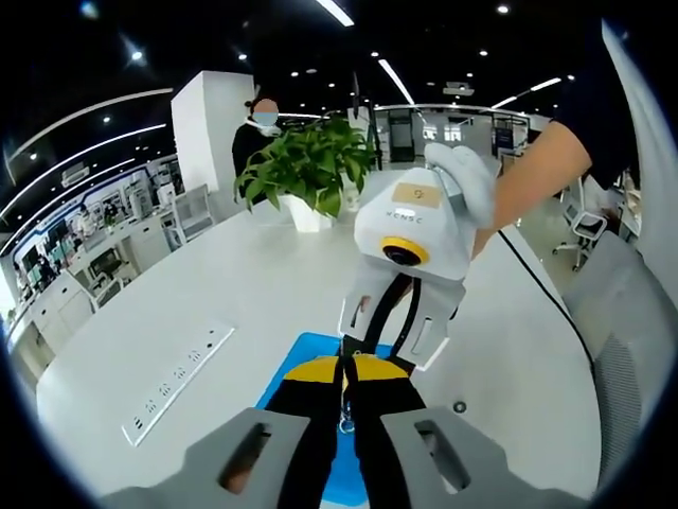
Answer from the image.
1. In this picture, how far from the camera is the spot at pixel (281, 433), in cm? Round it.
5 cm.
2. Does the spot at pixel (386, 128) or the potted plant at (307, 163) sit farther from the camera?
The spot at pixel (386, 128).
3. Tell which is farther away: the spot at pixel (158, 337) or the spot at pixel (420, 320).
The spot at pixel (158, 337).
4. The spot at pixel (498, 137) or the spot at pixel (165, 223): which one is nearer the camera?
The spot at pixel (165, 223).
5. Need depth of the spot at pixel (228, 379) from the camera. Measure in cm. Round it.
24 cm.
